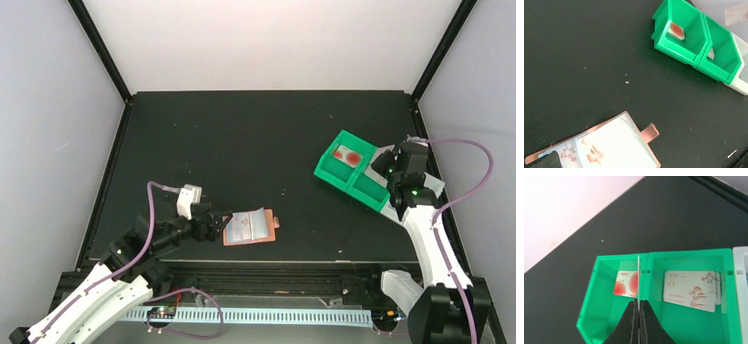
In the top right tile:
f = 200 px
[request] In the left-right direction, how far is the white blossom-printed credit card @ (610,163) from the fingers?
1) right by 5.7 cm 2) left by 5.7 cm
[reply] 2
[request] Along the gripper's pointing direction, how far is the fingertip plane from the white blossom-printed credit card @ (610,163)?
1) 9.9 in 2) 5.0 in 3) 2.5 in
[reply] 2
